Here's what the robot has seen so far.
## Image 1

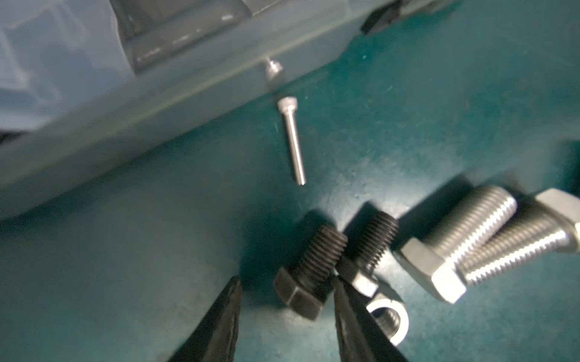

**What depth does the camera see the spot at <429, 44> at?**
~88 millimetres

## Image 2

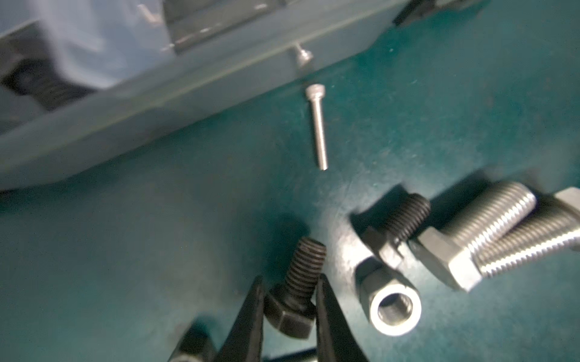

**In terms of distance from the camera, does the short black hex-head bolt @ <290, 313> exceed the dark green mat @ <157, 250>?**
no

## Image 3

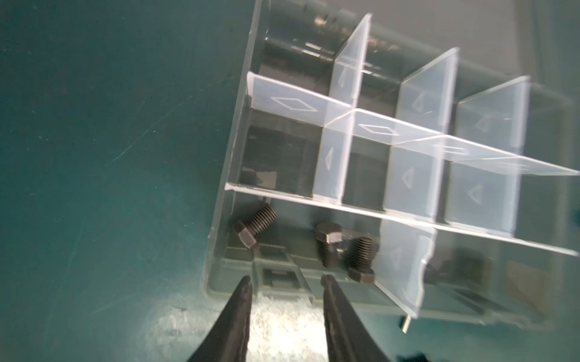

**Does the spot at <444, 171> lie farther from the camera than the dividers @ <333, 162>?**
yes

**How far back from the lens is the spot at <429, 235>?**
~143 millimetres

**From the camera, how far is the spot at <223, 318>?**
~73 millimetres

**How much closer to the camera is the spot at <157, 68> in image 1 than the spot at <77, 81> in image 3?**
71 millimetres

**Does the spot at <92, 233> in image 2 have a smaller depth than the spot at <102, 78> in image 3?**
yes

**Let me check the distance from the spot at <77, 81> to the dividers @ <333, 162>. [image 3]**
~203 millimetres

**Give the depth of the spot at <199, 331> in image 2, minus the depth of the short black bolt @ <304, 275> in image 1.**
24 millimetres

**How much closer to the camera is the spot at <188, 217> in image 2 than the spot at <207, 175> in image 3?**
70 millimetres

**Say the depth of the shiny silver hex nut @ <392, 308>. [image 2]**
~101 millimetres

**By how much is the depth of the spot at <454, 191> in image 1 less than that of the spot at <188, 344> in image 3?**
69 millimetres

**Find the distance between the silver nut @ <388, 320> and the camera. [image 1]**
~95 millimetres

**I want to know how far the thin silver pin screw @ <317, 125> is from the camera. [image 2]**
~92 millimetres

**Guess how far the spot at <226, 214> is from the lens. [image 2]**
~101 millimetres

